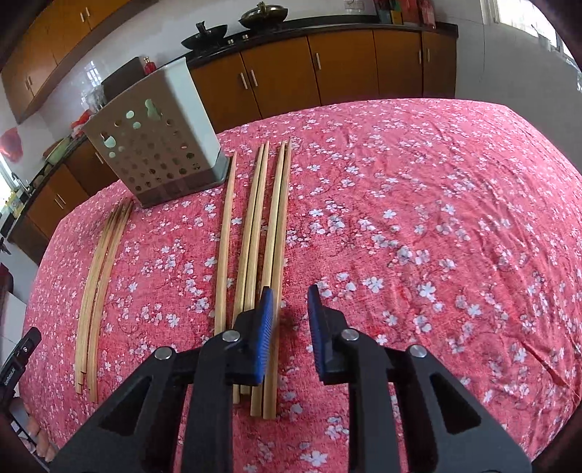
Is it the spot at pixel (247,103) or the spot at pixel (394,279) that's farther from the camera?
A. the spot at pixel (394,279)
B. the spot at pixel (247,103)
B. the spot at pixel (247,103)
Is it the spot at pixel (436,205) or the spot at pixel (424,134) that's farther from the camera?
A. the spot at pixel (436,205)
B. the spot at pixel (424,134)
B. the spot at pixel (424,134)
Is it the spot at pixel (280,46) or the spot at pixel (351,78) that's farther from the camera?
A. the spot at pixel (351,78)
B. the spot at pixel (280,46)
A. the spot at pixel (351,78)
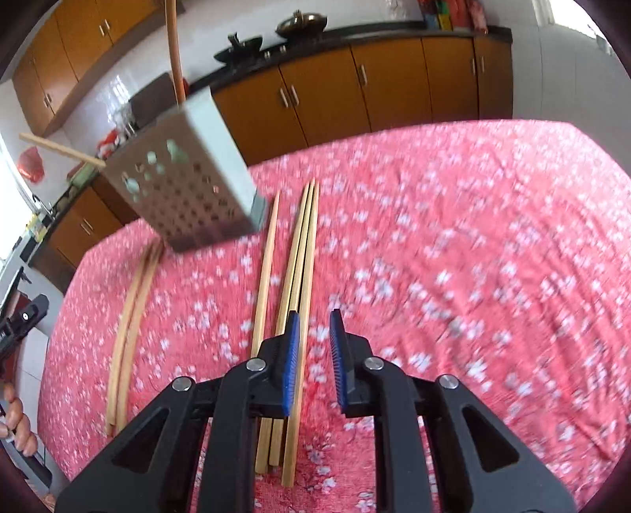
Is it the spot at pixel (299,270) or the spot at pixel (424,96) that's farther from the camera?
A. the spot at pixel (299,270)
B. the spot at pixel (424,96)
B. the spot at pixel (424,96)
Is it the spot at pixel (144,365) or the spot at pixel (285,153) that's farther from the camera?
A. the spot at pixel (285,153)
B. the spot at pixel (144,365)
A. the spot at pixel (285,153)
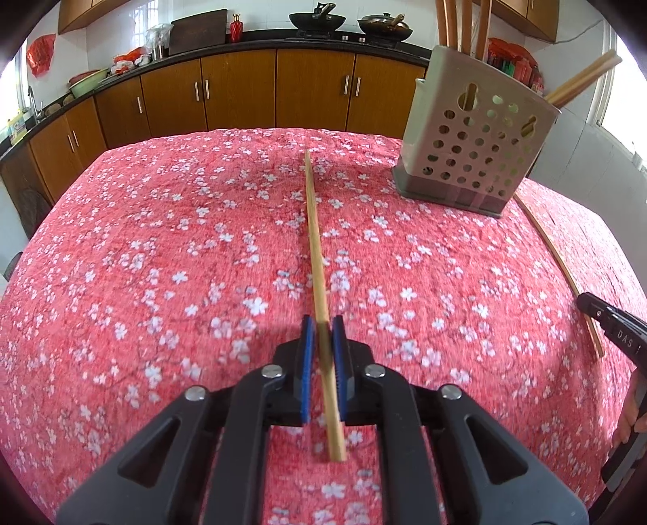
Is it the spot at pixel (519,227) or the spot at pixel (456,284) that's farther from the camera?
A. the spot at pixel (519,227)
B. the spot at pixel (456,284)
A. the spot at pixel (519,227)
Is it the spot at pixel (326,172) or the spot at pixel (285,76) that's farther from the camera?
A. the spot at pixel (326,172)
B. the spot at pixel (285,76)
B. the spot at pixel (285,76)
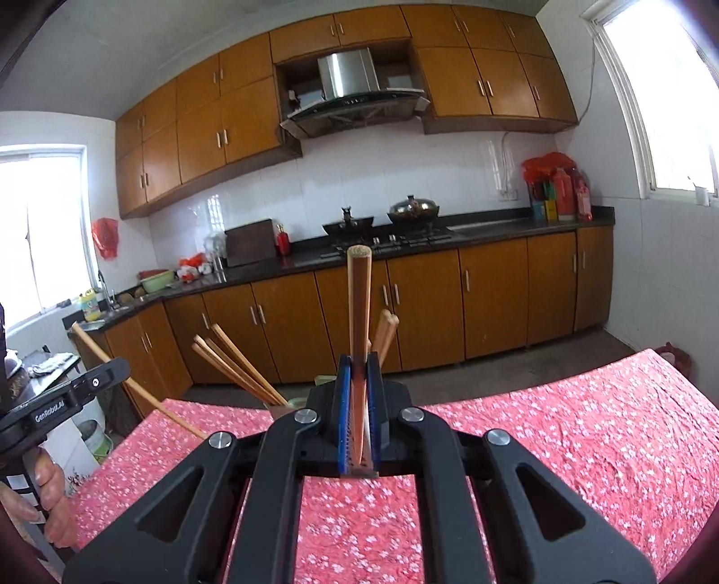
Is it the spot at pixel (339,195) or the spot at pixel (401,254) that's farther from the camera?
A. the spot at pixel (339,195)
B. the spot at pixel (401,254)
A. the spot at pixel (339,195)
